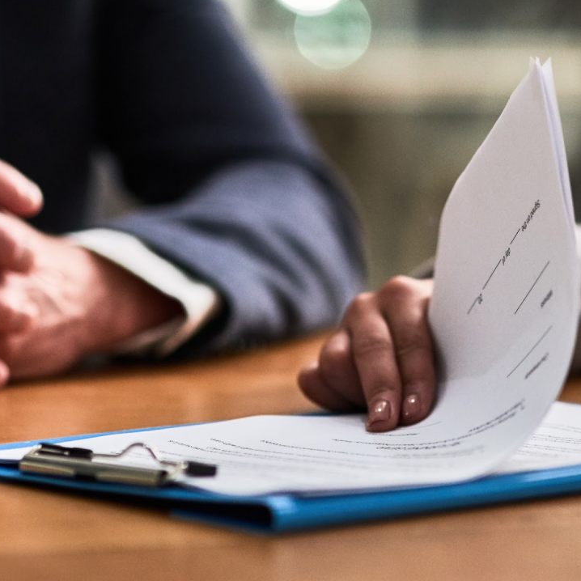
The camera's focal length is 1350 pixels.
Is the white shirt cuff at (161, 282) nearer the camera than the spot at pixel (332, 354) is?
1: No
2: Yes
1
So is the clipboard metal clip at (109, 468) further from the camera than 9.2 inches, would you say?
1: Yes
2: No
1
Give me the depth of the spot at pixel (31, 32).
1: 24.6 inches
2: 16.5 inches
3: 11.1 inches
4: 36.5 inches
4
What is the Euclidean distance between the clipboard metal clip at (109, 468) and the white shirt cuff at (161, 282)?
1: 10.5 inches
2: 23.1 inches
1
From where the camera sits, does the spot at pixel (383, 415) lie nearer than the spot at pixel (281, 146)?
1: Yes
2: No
1
